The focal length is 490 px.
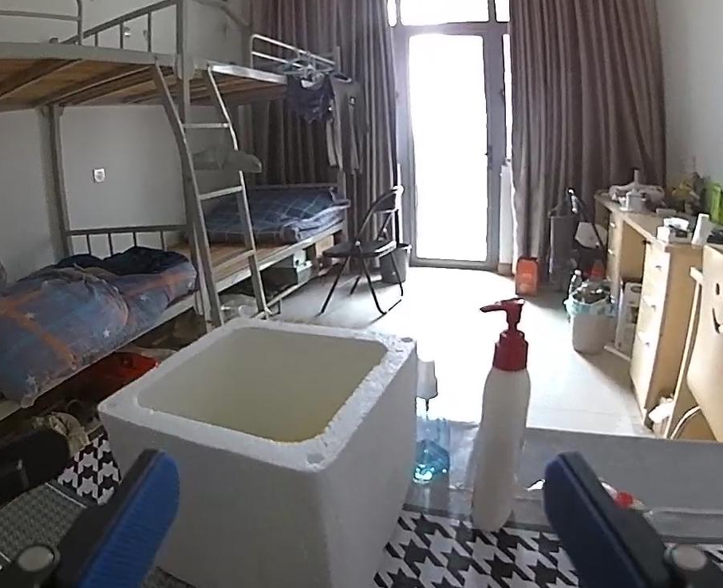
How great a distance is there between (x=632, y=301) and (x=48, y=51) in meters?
2.76

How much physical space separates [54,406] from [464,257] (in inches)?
127.70

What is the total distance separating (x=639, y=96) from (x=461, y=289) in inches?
80.77

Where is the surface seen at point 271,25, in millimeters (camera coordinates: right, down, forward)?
(-775, -2348, 3767)

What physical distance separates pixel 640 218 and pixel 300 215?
221.1cm

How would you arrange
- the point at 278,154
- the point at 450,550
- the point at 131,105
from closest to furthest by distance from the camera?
the point at 450,550 → the point at 131,105 → the point at 278,154

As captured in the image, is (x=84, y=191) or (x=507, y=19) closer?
(x=84, y=191)

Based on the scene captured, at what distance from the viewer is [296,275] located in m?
3.35

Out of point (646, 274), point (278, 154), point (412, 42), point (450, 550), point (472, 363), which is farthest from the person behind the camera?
point (278, 154)

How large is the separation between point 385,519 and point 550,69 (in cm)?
371.3

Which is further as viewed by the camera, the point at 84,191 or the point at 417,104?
the point at 417,104

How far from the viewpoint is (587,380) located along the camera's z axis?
2157 mm

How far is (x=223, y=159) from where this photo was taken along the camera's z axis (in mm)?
2118

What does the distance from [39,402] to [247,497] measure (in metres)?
1.85

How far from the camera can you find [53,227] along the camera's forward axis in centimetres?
232.6

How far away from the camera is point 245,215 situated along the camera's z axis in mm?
2199

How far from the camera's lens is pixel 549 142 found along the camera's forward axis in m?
3.38

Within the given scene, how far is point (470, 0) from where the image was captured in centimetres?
340.3

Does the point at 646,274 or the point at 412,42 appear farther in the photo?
the point at 412,42

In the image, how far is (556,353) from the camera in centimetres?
244.7

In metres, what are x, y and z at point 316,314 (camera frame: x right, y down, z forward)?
(-0.286, 0.131, 3.100)

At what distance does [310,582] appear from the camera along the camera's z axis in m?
0.26

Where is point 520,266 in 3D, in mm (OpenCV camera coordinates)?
(1126, -199, 3344)
